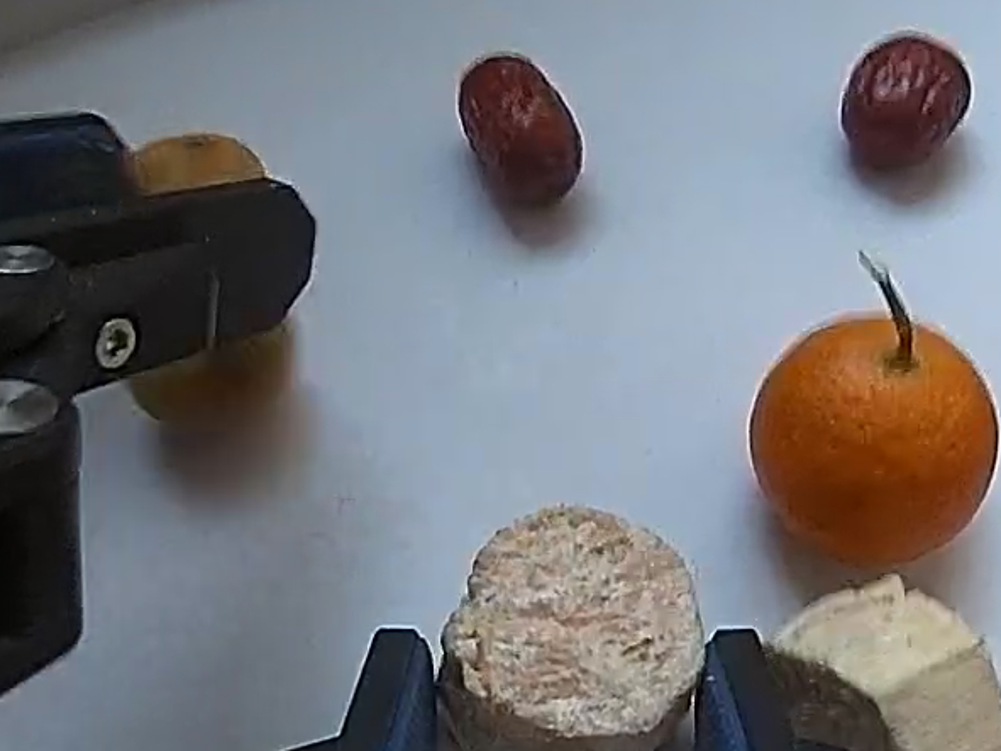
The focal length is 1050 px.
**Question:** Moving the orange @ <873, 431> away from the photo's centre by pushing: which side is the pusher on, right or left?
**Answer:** left

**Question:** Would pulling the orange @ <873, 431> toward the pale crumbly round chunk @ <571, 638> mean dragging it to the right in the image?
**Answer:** no

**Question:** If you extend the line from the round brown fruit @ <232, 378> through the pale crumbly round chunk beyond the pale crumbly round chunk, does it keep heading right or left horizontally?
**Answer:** right

